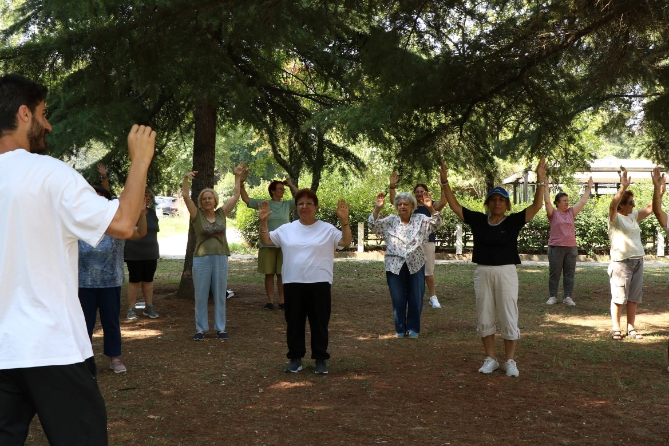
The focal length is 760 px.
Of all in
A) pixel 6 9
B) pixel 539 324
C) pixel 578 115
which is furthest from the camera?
pixel 6 9

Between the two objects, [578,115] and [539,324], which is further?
[539,324]

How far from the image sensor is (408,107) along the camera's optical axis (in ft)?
25.2

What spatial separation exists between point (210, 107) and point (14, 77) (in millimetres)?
8933

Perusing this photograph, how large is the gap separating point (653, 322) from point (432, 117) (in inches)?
216

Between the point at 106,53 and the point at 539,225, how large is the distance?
16.8 meters

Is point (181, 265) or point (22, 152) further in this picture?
point (181, 265)

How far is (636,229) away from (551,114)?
8.12 feet

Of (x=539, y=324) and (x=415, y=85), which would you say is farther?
(x=539, y=324)

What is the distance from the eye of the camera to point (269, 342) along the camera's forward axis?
366 inches

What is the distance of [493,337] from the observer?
7586 millimetres

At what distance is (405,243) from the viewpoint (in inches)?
362

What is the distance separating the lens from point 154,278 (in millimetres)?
16094

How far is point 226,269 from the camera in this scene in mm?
9261

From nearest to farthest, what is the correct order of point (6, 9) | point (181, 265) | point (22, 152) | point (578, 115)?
point (22, 152) → point (578, 115) → point (6, 9) → point (181, 265)

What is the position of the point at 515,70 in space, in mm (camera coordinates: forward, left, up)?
(7620, -1834, 1550)

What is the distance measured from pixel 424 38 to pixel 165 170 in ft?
27.4

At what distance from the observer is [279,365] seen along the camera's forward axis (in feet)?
26.0

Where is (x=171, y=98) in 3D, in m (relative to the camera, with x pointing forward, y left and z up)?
(12.12, 2.61, 2.00)

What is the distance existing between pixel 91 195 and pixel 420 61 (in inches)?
218

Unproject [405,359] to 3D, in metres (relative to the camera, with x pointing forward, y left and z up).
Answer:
(8.27, -0.77, -1.49)

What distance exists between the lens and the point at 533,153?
26.9 ft

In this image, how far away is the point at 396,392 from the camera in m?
6.87
